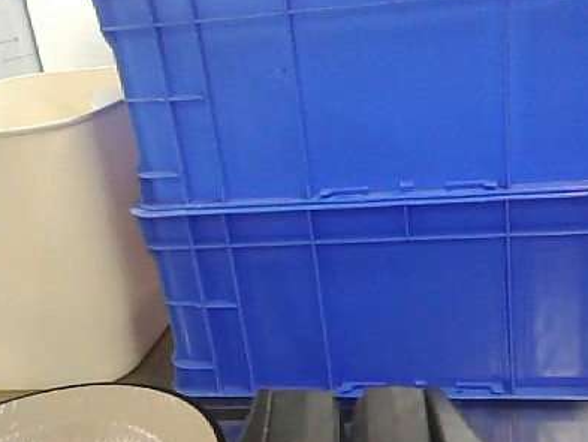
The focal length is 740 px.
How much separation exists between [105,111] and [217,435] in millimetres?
292

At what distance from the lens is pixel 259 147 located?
523mm

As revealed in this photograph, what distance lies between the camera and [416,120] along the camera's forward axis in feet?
1.61

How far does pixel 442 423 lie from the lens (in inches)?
3.97

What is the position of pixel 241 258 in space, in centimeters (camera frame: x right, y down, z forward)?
(-3.9, 2.8, 55.2)

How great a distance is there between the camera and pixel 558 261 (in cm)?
49.8

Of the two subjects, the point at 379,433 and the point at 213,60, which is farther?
the point at 213,60

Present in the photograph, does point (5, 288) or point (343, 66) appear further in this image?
point (5, 288)

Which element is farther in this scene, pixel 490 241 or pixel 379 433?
pixel 490 241

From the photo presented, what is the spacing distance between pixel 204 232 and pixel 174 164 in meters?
0.05

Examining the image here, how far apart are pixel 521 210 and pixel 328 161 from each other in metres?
0.14

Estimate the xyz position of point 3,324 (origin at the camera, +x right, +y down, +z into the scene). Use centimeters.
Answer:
(-23.9, 8.6, 62.8)

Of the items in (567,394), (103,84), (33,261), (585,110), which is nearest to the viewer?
(585,110)

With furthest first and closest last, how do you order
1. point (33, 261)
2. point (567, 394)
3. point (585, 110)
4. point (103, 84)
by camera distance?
point (103, 84) → point (33, 261) → point (567, 394) → point (585, 110)

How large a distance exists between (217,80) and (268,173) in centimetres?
7.2

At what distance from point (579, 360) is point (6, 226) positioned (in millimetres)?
443

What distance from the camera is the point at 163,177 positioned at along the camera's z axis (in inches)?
21.53

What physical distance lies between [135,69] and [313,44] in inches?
5.06

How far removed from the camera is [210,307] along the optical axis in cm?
57.3

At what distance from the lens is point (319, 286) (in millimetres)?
545

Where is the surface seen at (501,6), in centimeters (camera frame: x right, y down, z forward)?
(12.8, -13.2, 45.4)

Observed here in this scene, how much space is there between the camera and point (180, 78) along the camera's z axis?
519 mm

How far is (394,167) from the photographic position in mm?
505
